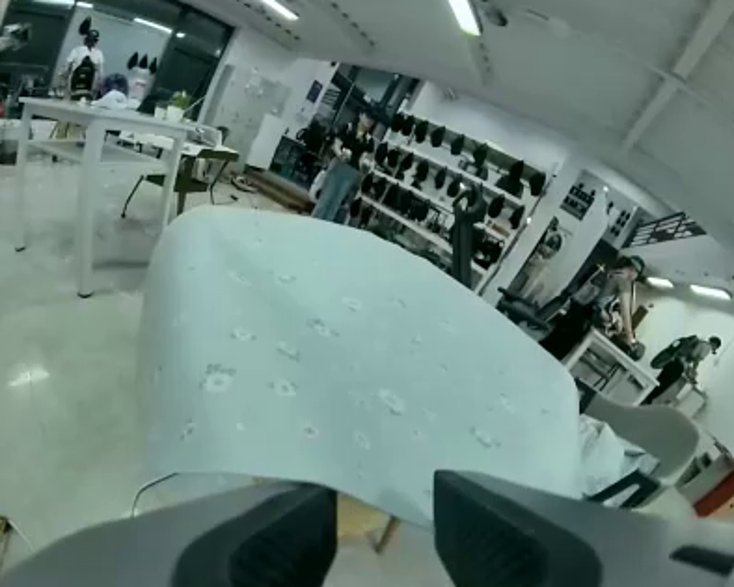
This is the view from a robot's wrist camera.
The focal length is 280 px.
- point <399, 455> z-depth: 15.4cm
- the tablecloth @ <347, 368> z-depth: 20.8cm
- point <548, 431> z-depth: 24.2cm
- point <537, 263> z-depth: 507.8cm
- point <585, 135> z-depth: 266.1cm
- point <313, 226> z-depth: 53.1cm
